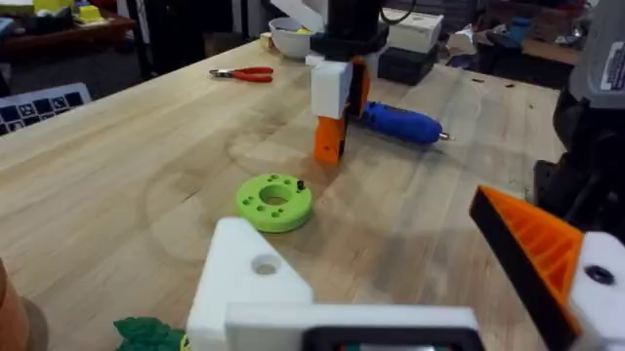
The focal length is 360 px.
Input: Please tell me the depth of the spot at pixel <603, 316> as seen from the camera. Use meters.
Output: approximately 0.119 m
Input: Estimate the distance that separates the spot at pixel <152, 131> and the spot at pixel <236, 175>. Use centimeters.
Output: approximately 17.8 cm
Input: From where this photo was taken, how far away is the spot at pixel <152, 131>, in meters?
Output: approximately 0.551 m
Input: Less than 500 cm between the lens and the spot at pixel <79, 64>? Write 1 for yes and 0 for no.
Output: 1
